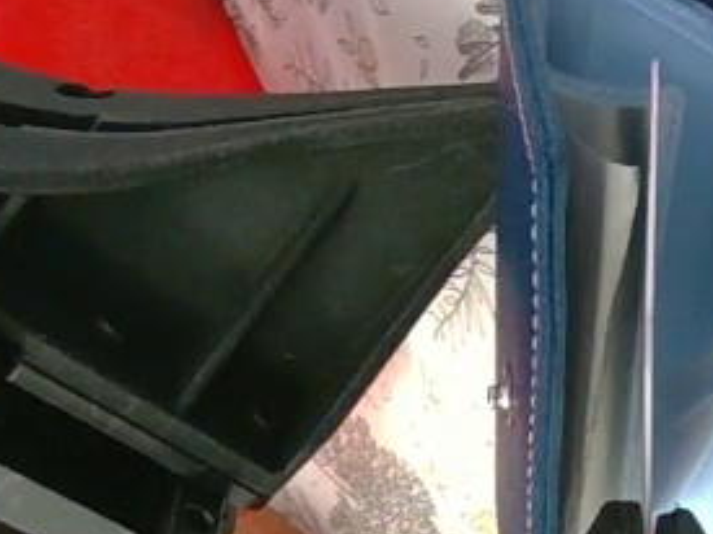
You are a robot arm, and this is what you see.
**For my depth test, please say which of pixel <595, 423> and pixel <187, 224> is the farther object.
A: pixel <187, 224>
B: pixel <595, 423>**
A

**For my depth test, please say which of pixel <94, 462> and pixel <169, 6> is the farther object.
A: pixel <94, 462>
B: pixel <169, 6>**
B

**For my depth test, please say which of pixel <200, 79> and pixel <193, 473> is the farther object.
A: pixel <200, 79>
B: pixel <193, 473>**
A

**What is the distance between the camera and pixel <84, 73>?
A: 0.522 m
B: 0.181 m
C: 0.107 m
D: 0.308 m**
D

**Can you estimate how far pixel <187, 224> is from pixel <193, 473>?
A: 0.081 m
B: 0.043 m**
B

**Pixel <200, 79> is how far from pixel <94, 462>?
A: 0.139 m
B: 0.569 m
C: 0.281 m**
A

